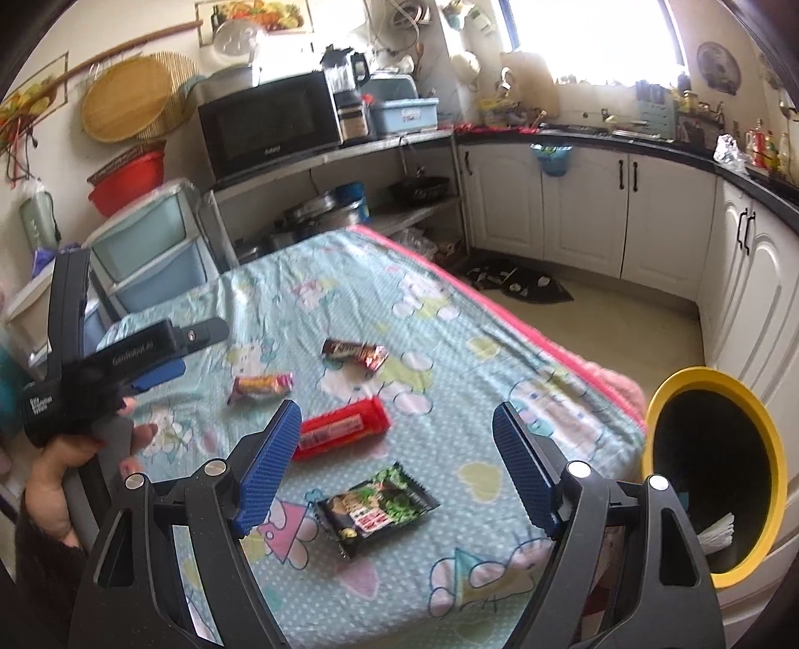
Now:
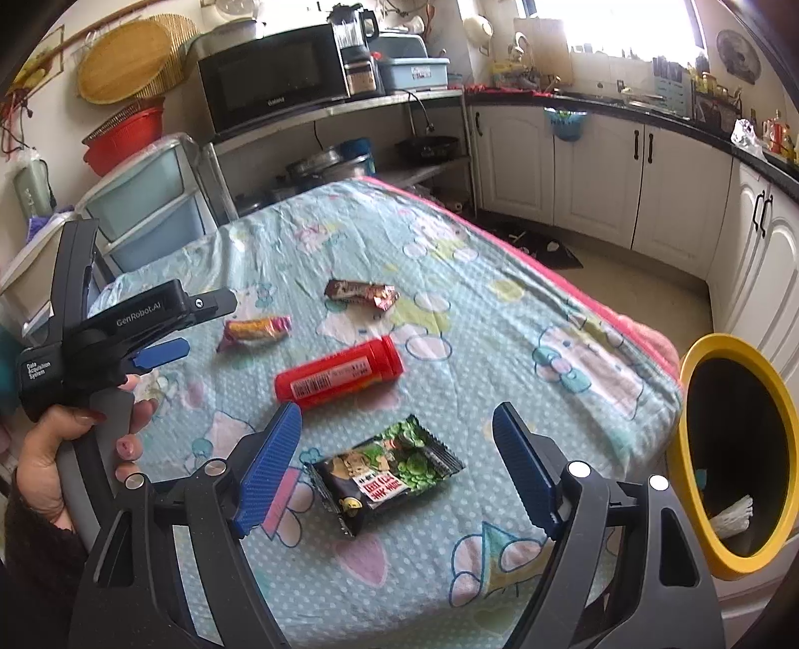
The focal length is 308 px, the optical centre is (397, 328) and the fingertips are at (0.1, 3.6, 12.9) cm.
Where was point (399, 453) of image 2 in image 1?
[387, 493]
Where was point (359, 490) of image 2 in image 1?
[354, 523]
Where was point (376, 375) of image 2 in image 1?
[368, 429]
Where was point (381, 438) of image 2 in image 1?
[372, 481]
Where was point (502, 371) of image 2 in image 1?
[475, 423]
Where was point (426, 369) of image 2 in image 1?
[410, 423]
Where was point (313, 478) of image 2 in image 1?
[317, 514]
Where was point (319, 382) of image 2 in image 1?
[320, 435]
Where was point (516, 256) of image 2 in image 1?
[494, 313]
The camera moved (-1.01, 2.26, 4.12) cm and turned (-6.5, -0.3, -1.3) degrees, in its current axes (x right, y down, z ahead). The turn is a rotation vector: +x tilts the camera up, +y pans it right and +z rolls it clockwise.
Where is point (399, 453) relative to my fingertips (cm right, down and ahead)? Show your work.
Same point in image 1: (387, 493)
Lens distortion: too large to triangulate
Estimated depth ~ 17.1 cm
Right of the camera ~ 0.2 cm
Down from the camera ~ 7.4 cm
Offset = (right, down, depth) - fingertips = (0.2, 7.4, 17.1) - (0.1, 3.6, 12.9) = (0.1, 3.8, 4.2) cm
Between the fingers? no
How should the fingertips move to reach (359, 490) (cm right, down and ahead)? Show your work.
Same point in image 1: (354, 523)
Lens distortion: too large to triangulate
Estimated depth ~ 14.9 cm
Right of the camera ~ -2.1 cm
Down from the camera ~ 8.8 cm
Offset = (right, down, depth) - fingertips = (-2.1, 8.8, 14.9) - (0.1, 3.6, 12.9) = (-2.2, 5.2, 2.0) cm
Between the fingers? no
